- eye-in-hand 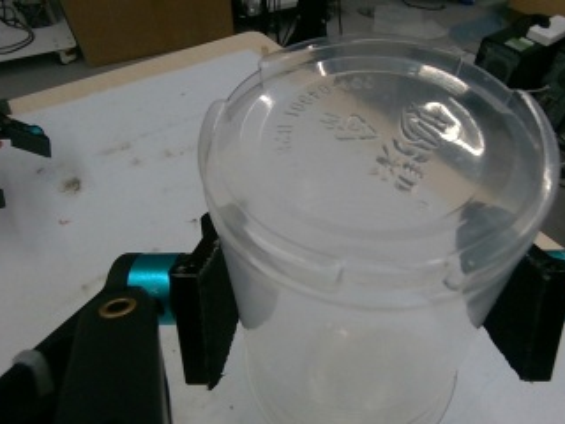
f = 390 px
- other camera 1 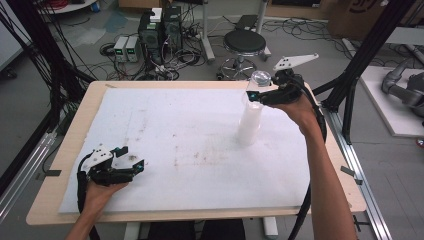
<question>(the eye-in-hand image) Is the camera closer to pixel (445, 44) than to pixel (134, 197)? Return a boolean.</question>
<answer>False</answer>
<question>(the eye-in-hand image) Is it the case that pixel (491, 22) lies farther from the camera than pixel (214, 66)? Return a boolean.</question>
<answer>True</answer>
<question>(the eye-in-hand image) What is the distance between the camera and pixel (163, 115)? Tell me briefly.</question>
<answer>54.2 cm or so.</answer>
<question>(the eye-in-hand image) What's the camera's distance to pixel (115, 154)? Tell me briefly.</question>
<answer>Roughly 49.0 cm.</answer>
